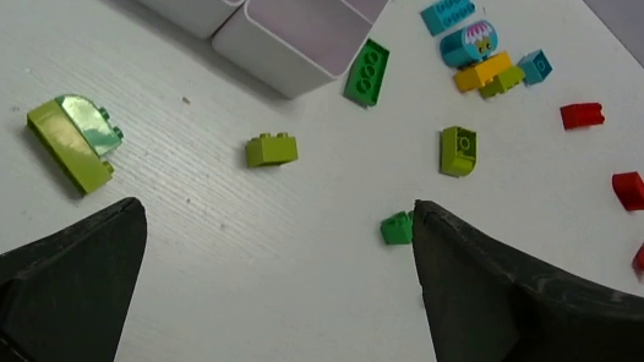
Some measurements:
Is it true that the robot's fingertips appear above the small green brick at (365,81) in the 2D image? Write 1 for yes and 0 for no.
0.
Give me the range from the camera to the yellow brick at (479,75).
0.523 metres.
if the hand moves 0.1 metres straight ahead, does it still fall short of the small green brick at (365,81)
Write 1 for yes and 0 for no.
1
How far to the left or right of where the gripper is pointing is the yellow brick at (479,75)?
0.205 metres right.
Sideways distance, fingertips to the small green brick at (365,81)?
0.073 metres right.
